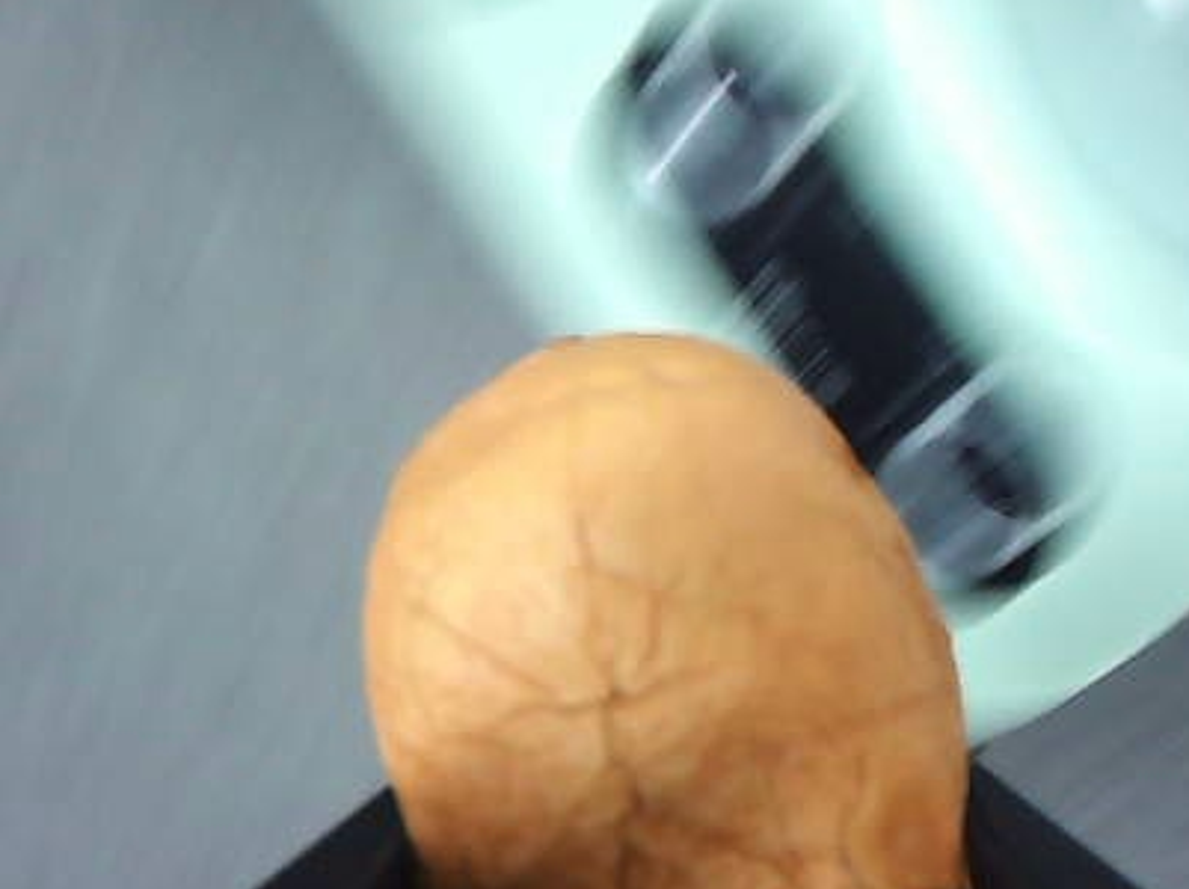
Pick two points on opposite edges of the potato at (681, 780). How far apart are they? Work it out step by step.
Real span: about 4.6 cm
Opposite edges: (401, 807), (965, 754)
Span in the image = sqrt((965 - 401)^2 + (807 - 754)^2) = 566 px
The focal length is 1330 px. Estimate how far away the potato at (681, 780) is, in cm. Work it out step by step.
Distance = focal length * real span / span in the image = 1330 * 4.6 / 566 = 10.8 cm
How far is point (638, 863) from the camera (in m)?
0.10
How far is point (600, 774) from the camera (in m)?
0.10
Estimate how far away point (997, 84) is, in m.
0.27
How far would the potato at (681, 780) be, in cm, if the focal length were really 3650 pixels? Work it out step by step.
Distance = focal length * real span / span in the image = 3650 * 4.6 / 566 = 29.7 cm
